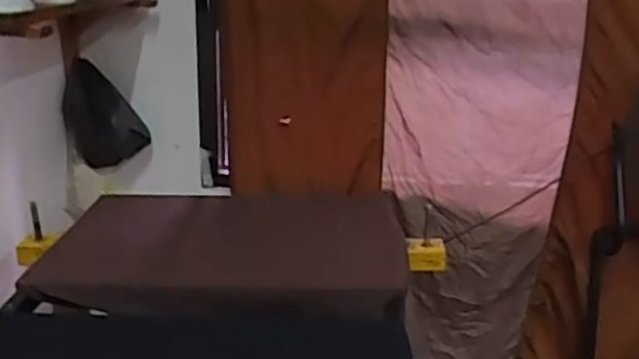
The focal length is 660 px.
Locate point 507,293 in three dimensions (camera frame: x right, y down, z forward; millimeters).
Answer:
(474, 288, 1669)

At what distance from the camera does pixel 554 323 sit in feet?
5.703

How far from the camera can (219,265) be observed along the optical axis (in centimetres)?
128.9

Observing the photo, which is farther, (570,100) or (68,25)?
(570,100)

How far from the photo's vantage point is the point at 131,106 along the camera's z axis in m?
1.504

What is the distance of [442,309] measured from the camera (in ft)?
5.502

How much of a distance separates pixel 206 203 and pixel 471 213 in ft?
2.456

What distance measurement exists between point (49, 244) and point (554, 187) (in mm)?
1103

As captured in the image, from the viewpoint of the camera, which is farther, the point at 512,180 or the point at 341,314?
the point at 512,180

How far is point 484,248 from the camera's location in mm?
1593

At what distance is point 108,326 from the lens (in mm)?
975

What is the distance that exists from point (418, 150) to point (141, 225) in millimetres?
714

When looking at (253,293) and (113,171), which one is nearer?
(253,293)

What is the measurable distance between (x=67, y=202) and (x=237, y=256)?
54.1cm

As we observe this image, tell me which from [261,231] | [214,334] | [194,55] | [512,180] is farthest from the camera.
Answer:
[512,180]

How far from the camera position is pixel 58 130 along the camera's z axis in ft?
4.854

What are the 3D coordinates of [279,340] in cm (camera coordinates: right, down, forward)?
(-5.8, 23.0, 94.8)

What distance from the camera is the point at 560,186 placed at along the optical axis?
1564mm

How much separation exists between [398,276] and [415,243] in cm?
14.5

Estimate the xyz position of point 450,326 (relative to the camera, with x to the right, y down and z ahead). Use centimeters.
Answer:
(33.6, 37.8, 170.1)

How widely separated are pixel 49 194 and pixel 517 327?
119.6 cm

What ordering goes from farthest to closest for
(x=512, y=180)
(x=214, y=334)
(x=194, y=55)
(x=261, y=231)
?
1. (x=512, y=180)
2. (x=194, y=55)
3. (x=261, y=231)
4. (x=214, y=334)

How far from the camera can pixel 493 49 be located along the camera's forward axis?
170.5 centimetres
